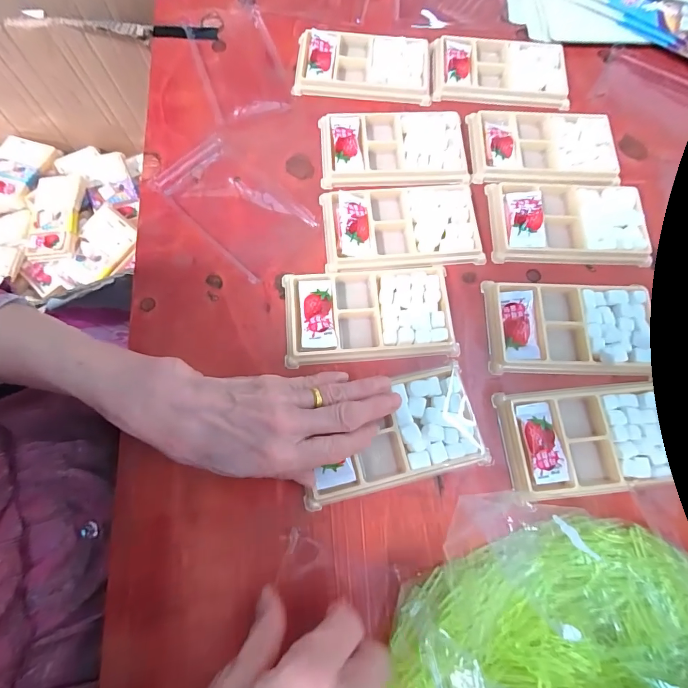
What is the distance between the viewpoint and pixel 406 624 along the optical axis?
245 mm

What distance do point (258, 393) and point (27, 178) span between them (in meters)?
0.641

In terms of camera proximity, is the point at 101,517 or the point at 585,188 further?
the point at 585,188

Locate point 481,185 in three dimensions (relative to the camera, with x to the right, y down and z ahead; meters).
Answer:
(0.128, -0.148, 0.355)

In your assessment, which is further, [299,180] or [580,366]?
[299,180]

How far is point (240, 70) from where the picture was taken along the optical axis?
39.3 centimetres

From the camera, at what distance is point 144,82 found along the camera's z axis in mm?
567

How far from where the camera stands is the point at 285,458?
0.766 ft

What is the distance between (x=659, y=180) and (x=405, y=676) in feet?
1.530

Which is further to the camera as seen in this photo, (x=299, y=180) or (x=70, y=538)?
(x=299, y=180)

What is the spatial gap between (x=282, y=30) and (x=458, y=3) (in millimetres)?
200

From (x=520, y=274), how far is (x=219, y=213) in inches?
10.64

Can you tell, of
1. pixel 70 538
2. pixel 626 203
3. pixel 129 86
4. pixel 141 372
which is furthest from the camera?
pixel 129 86

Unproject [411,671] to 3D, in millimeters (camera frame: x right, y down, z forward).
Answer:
(41, 198, 230)

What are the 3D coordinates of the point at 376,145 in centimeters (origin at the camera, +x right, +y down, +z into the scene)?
(3.0, -18.5, 35.6)

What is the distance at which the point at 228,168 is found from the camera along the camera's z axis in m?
0.353

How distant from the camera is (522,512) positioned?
27.2 cm

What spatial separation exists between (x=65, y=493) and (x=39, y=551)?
0.134 feet

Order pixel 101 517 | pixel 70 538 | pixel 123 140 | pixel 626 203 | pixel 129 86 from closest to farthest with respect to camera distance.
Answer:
1. pixel 70 538
2. pixel 101 517
3. pixel 626 203
4. pixel 129 86
5. pixel 123 140

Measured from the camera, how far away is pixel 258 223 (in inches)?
13.17

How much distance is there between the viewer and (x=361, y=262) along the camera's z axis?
1.052ft

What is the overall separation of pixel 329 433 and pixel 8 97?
750mm

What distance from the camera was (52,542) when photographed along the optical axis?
0.863 ft
